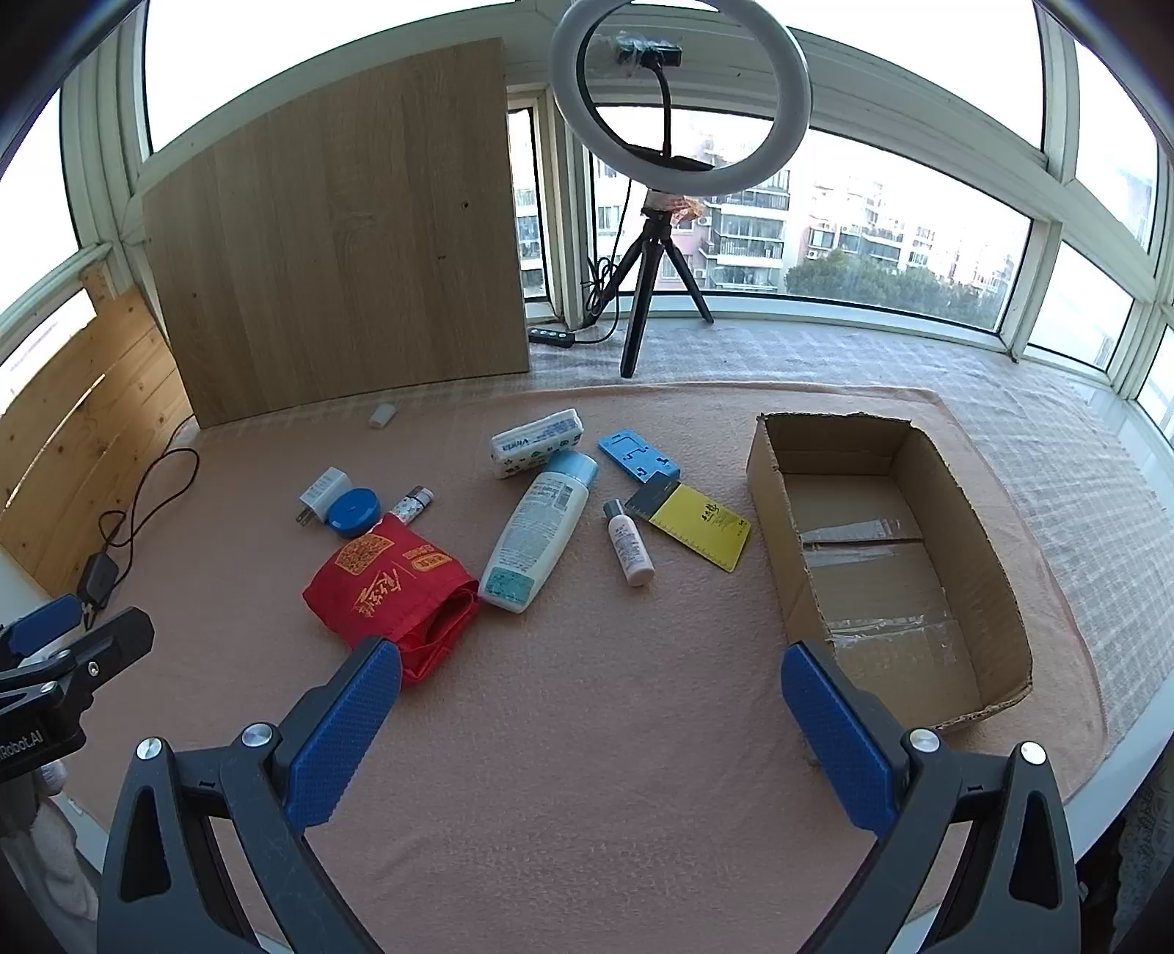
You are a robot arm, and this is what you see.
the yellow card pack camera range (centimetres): 35.6
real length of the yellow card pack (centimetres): 9.5
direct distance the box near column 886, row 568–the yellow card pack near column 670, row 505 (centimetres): 18.8
